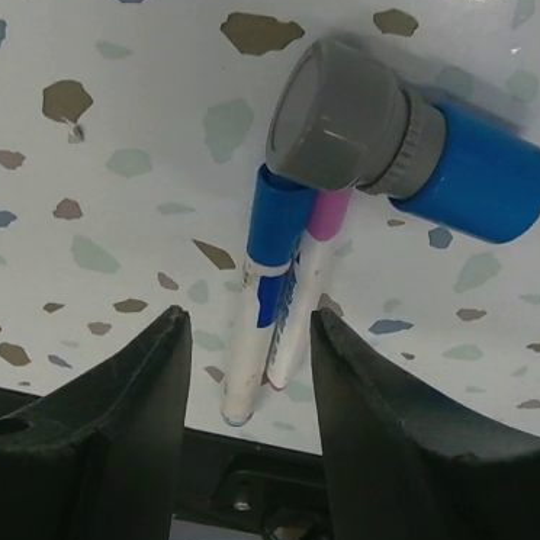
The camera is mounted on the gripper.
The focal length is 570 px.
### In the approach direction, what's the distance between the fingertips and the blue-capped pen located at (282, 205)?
roughly 2.7 cm

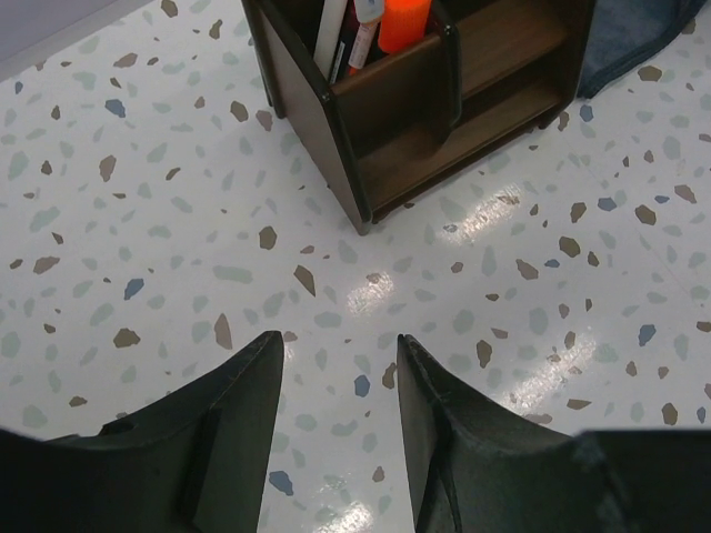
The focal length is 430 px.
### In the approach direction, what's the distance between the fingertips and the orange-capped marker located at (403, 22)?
roughly 15.8 cm

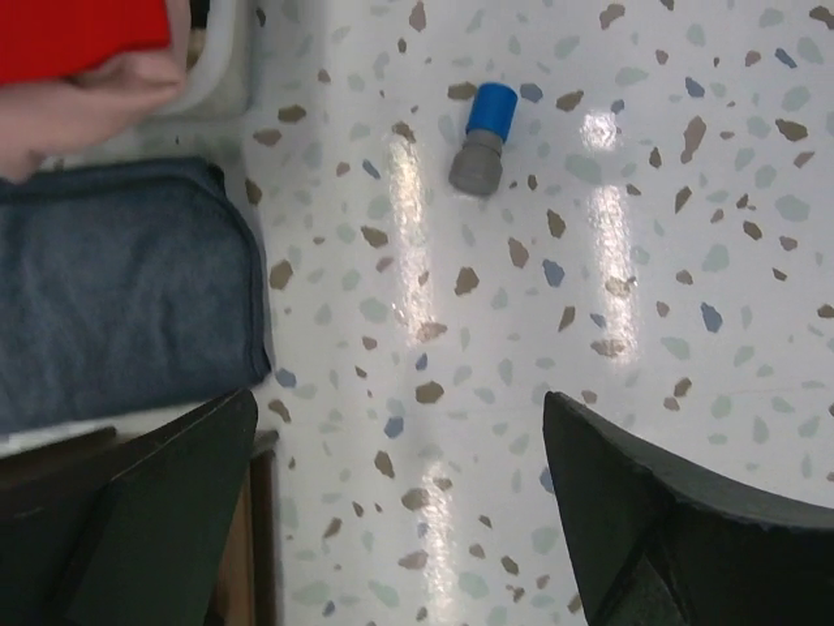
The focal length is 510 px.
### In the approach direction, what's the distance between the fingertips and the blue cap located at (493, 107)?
roughly 22.5 cm

